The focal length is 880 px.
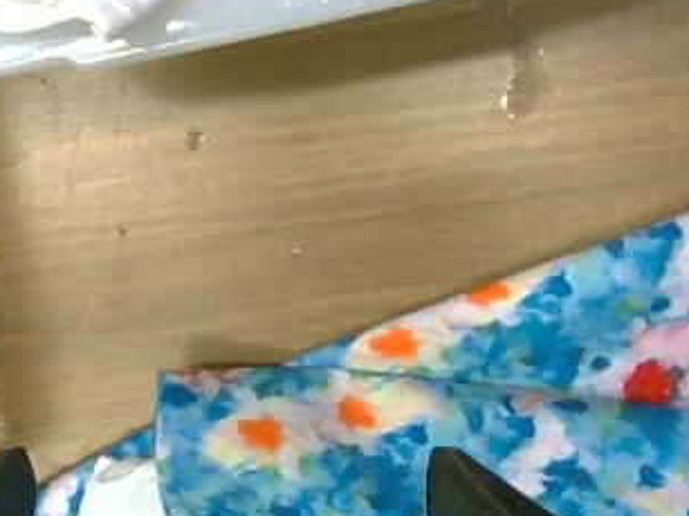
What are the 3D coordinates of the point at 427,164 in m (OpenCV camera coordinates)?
(0.030, -0.034, 0.338)

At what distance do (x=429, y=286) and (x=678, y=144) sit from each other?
10.0cm

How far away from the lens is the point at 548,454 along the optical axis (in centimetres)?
32.7

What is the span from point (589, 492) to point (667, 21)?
17.0cm

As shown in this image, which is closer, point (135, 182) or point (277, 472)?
point (277, 472)

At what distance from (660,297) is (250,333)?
0.15m

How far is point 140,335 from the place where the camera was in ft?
1.18

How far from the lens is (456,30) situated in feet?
1.09

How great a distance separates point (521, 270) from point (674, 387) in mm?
70

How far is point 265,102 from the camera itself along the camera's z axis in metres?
0.34

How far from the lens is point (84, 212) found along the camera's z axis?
0.35 metres

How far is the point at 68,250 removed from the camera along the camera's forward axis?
35.8 centimetres

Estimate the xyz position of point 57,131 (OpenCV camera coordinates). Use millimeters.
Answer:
(-116, -51, 353)

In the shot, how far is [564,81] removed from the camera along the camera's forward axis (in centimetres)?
33.0

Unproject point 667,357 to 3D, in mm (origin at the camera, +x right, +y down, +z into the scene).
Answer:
(117, 37, 329)

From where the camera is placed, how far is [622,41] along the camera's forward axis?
12.85 inches

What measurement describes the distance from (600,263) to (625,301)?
0.02m

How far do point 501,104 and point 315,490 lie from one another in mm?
157

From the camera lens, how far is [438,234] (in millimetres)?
340
